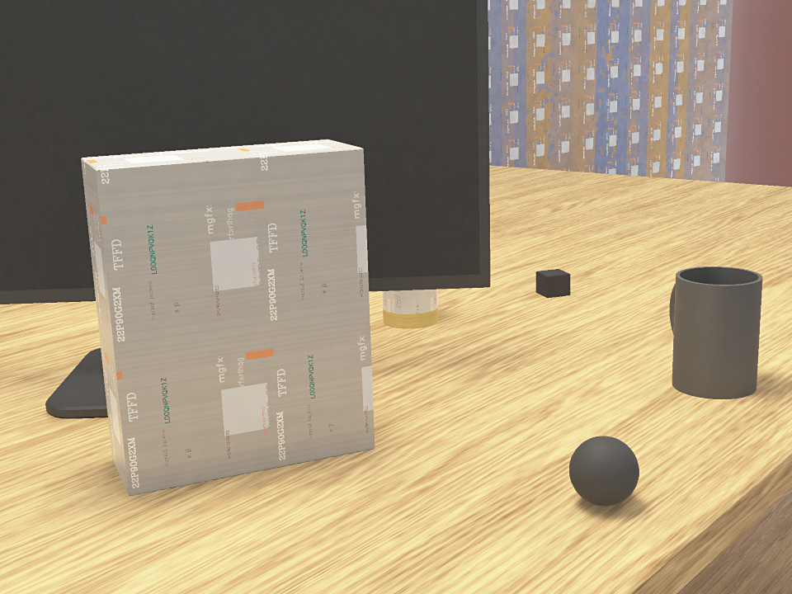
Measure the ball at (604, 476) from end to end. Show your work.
Physical span ≈ 4.2 cm
Edge pixels: (604, 436), (604, 505)
Apparent span = 505 − 436 = 69 px
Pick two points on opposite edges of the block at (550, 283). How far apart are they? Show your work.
Physical span ≈ 3.7 cm
Edge pixels: (535, 283), (570, 283)
Apparent span = 570 − 535 = 35 px
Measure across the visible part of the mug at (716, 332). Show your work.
Physical span ≈ 6.5 cm
Edge pixels: (673, 330), (759, 335)
Apparent span = √((759 − 673)² + (335 − 330)²) = 86 px
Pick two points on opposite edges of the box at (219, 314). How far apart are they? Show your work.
Physical span ≈ 18.0 cm
Edge pixels: (99, 327), (369, 299)
Apparent span = √((369 − 99)² + (327 − 299)²) = 271 px
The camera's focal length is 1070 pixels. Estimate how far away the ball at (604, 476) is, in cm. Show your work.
Distance from the camera = focal length × physical span / apparent span = 1070 × 4.2 / 69 = 65.1 cm
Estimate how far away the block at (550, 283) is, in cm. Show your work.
Distance from the camera = focal length × physical span / apparent span = 1070 × 3.7 / 35 = 113.1 cm
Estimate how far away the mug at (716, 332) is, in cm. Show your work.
Distance from the camera = focal length × physical span / apparent span = 1070 × 6.5 / 86 = 80.9 cm
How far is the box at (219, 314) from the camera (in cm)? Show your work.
Distance from the camera = focal length × physical span / apparent span = 1070 × 18.0 / 271 = 71.1 cm
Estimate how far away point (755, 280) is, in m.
0.825
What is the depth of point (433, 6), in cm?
84.2
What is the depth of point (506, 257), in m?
1.358
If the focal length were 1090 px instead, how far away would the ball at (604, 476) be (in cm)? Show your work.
Distance from the camera = focal length × physical span / apparent span = 1090 × 4.2 / 69 = 66.3 cm
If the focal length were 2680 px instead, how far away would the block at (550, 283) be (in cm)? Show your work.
Distance from the camera = focal length × physical span / apparent span = 2680 × 3.7 / 35 = 283.3 cm
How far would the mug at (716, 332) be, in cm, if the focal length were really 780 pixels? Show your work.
Distance from the camera = focal length × physical span / apparent span = 780 × 6.5 / 86 = 59.0 cm
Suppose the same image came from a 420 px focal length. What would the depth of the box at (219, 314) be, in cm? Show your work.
Distance from the camera = focal length × physical span / apparent span = 420 × 18.0 / 271 = 27.9 cm
